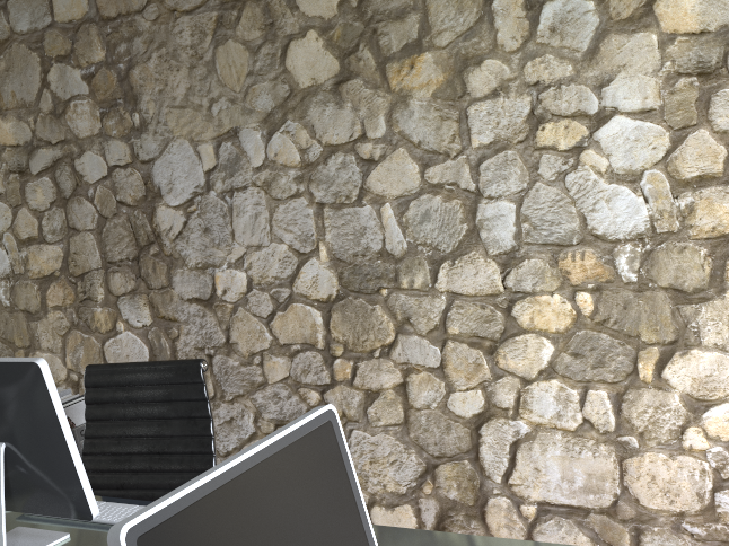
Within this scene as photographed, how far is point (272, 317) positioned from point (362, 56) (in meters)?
0.92

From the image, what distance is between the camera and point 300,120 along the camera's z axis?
3.11 m

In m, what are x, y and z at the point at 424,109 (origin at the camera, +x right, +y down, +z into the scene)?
(0.17, -0.47, 2.89)

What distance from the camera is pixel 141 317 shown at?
3.61 m

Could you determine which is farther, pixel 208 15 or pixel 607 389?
pixel 208 15

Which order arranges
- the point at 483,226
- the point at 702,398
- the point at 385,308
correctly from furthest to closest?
the point at 385,308, the point at 483,226, the point at 702,398

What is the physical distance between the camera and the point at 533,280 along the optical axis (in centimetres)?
283

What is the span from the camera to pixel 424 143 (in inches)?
115

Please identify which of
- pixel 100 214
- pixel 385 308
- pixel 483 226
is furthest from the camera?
pixel 100 214

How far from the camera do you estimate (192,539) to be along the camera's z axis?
1243 millimetres

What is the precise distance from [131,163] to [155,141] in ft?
0.49

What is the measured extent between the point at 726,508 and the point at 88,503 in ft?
5.44

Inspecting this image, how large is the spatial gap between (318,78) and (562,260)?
929 mm

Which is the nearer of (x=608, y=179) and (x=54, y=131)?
(x=608, y=179)

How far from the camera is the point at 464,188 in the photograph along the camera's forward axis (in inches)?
114

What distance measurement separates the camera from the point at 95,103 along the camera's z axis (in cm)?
352

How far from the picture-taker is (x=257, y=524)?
4.42 ft

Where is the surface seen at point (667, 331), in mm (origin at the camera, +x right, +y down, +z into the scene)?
(804, 154, 2670)

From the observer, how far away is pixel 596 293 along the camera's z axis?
276 cm

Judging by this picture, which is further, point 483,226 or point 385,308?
point 385,308

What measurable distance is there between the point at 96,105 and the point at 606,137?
5.99 ft

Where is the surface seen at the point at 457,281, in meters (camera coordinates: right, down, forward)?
(0.27, 0.02, 2.95)

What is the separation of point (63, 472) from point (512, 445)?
1.32 meters
